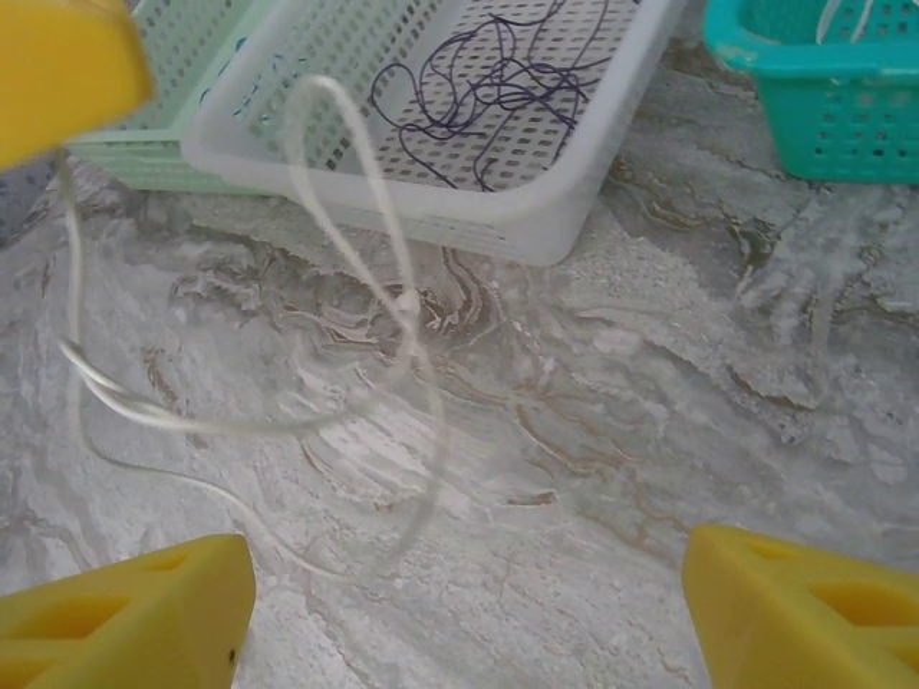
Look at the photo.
The camera is separated from the white basket at (527, 221) by 22.3 cm.
The gap from the gripper tips to the teal basket at (840, 99) is around 23.8 cm.
The lateral shift required before the jaws line up with the white basket at (527, 221) is 2.6 cm to the right.
